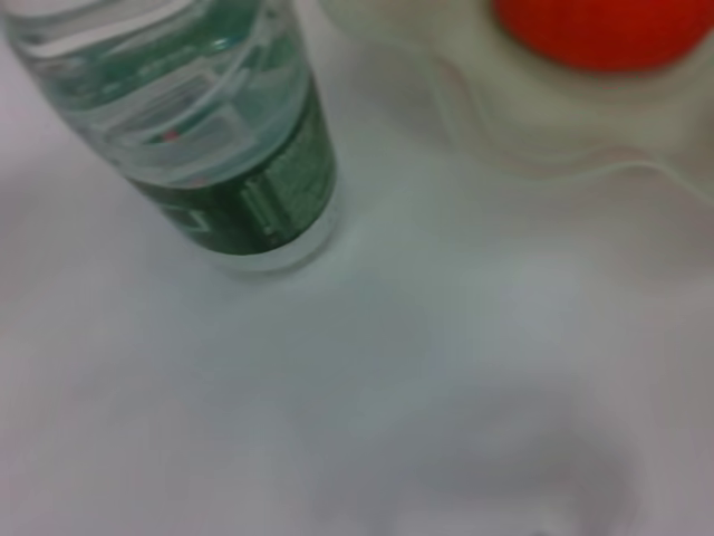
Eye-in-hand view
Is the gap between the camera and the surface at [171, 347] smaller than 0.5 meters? Yes.
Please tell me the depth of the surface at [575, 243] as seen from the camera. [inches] Maybe 9.2 inches.
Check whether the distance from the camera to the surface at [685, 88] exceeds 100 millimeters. Yes.
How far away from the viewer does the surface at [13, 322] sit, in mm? About 241 millimeters.
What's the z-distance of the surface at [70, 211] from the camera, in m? Looks like 0.253 meters.
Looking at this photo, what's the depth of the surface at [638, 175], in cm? 24.0 centimeters, roughly.
